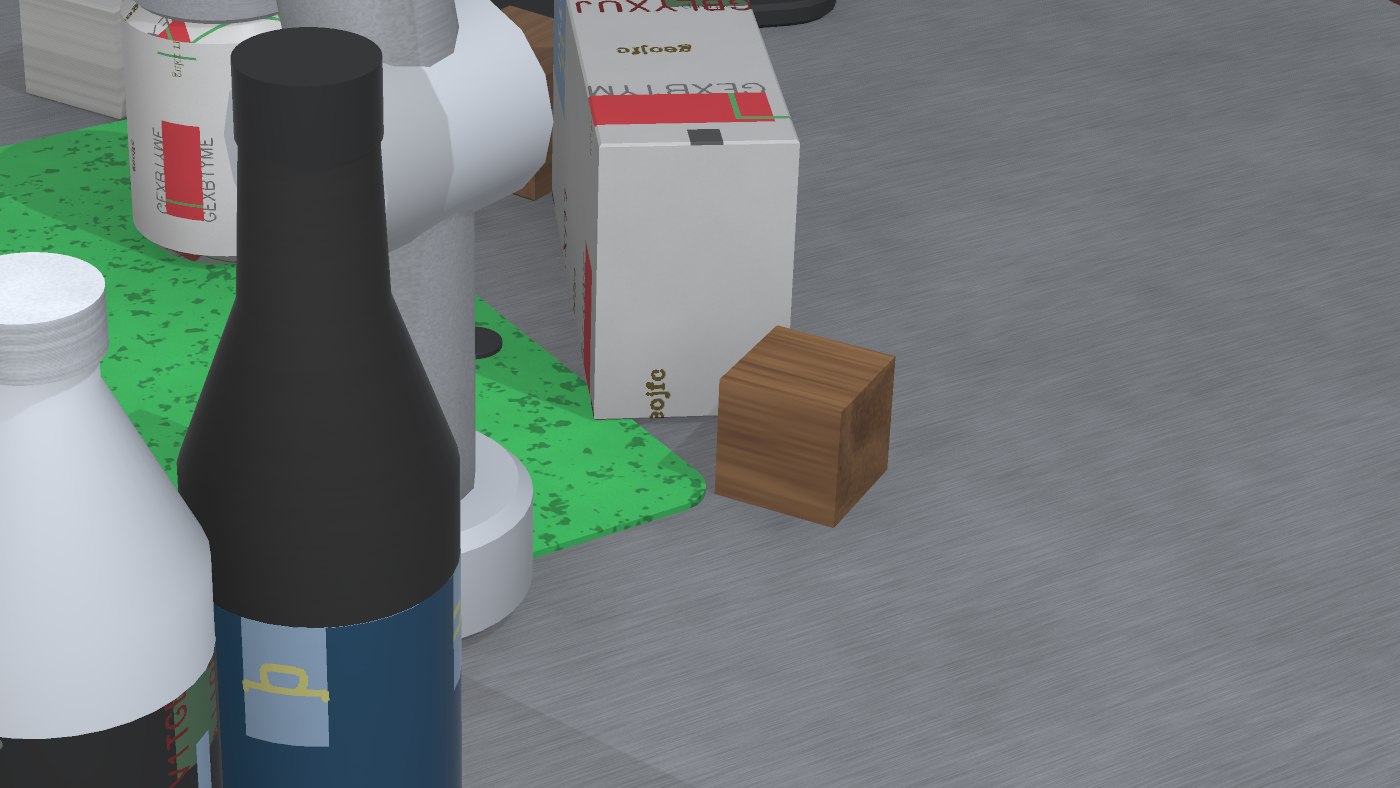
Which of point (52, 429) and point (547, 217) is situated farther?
point (547, 217)

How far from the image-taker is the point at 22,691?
0.597 meters

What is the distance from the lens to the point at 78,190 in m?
1.086

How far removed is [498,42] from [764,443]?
16.7cm

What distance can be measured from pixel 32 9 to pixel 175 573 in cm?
57.8

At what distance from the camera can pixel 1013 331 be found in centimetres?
102.2

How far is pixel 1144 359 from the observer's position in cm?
100.8

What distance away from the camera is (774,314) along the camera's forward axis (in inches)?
37.25

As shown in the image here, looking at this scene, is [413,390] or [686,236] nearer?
[413,390]

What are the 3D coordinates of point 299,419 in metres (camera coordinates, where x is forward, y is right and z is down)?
(0.634, -0.081, 0.005)

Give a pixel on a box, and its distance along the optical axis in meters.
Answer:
(670, 196), 0.922 meters

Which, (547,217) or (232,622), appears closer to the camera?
(232,622)

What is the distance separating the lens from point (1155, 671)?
0.851m

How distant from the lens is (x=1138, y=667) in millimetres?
853

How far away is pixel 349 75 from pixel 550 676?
268mm

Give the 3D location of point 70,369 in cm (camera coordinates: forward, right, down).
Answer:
(58.6, -11.8, -0.5)

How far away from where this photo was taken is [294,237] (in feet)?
2.040
